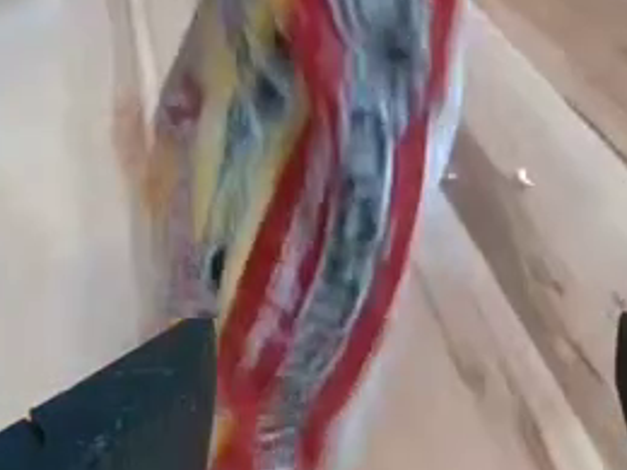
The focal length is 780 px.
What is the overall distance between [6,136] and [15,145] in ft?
0.052

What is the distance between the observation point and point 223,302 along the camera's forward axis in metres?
0.138

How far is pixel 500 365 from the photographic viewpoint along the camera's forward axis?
0.589 ft

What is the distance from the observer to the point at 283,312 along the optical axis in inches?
5.28

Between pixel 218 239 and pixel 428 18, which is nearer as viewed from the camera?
pixel 428 18

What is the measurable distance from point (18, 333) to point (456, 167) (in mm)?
153

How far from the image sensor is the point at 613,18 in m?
0.241

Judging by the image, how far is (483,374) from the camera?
180 millimetres

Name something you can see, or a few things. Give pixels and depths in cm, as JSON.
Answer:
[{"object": "packet", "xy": [321, 167], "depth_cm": 12.4}]

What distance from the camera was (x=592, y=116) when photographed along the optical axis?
0.218m

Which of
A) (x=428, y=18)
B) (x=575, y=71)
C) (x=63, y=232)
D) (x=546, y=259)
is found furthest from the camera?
(x=63, y=232)

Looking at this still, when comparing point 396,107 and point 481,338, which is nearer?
point 396,107

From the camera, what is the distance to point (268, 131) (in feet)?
0.418

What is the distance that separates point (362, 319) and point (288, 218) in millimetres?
22

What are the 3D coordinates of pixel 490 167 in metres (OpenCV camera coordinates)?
(0.051, -0.019, 0.221)

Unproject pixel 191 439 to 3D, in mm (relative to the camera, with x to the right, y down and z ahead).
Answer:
(-14, 24, 93)

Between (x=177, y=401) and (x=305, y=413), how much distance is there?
0.057 meters

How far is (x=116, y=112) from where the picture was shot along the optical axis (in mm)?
334
